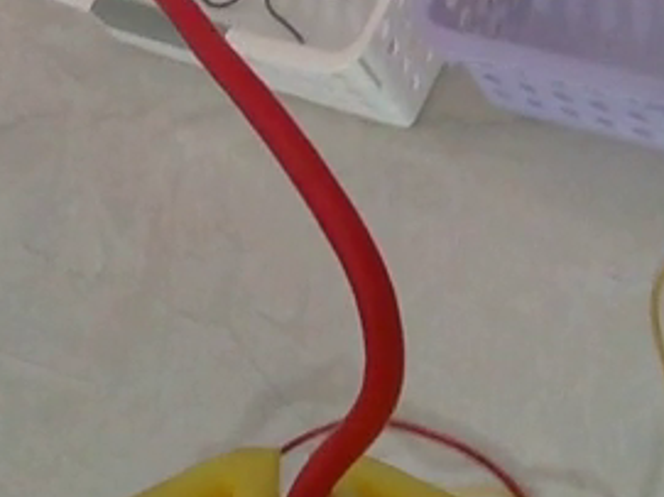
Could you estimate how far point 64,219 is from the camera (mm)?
Somewhere near 505 mm.
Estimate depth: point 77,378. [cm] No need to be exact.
Roughly 47 cm.
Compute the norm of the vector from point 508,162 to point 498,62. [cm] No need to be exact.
About 8 cm, straight-line.
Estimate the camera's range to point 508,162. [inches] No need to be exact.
It's 16 in away.
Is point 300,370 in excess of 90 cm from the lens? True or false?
False.
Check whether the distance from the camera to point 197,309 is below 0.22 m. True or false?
False.
